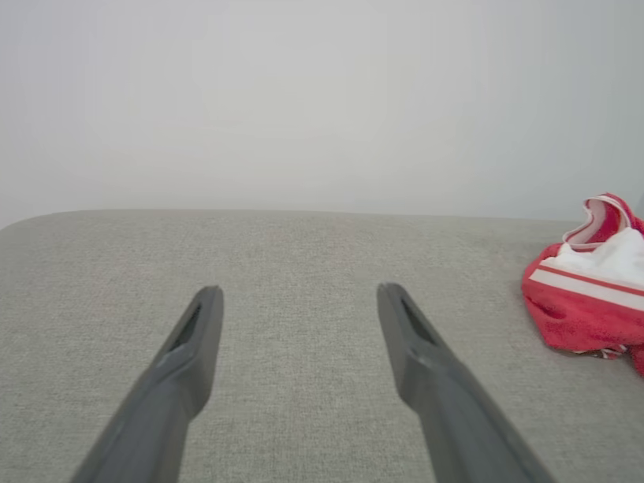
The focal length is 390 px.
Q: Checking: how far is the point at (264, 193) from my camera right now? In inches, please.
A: 25.5 inches
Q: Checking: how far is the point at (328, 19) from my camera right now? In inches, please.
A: 20.8 inches
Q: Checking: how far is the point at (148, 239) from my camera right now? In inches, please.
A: 16.1 inches
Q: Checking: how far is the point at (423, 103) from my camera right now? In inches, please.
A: 24.0 inches
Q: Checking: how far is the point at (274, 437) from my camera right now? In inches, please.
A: 8.8 inches
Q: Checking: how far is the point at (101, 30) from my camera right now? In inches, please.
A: 19.7 inches
